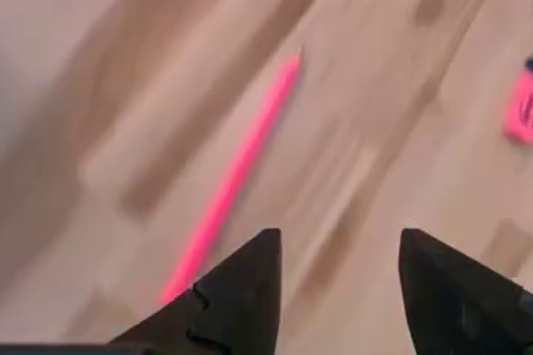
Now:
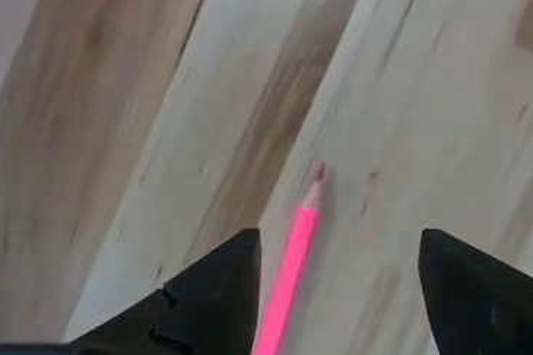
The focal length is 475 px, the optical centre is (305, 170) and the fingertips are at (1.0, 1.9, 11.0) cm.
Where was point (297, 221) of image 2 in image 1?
[284, 66]
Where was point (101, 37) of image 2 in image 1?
out of view
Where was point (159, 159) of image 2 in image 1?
[220, 16]
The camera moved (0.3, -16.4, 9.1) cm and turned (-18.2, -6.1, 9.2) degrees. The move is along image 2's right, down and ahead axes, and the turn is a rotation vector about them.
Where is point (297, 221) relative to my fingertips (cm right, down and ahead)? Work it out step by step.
Same point in image 1: (284, 66)
Lens distortion: small
Without the rotation = (284, 66) rotated by (18.2, 6.1, -9.2) degrees = (304, -108)
Shift in y = -108 - 221 = -329 px
Pixels from centre = -108 - 170 = -278 px
Depth = (focal length * move down - pixels from centre * move ahead) / shift = (475 * (-16.4) - (-278) * 9.1) / (-329) = (-7790 - (-2529.8)) / (-329) = -5260.2 / (-329) = 16.0 cm
Right of the camera = (x - centre x) * depth / focal length = (297 - 305) * 16.0 / 475 = -0.3 cm
Down from the camera = (y - centre y) * depth / focal length = (221 - 170) * 16.0 / 475 = 1.7 cm
Offset = (right, down, depth) - fingertips = (-0.3, 1.7, 16.0) - (1.0, 1.9, 11.0) = (-1.3, -0.2, 5.0) cm
Between the fingers? no
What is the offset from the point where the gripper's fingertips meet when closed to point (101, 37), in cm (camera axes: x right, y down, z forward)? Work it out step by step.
Same point in image 1: out of view, so can't triangulate
Depth ≈ 14.5 cm
Right of the camera = (x - centre x) * depth / focal length = (101 - 305) * 14.5 / 475 = -6.2 cm
Down from the camera = (y - centre y) * depth / focal length = (37 - 170) * 14.5 / 475 = -4.1 cm
Offset = (right, down, depth) - fingertips = (-6.2, -4.1, 14.5) - (1.0, 1.9, 11.0) = (-7.2, -6.0, 3.5) cm
Between the fingers? no
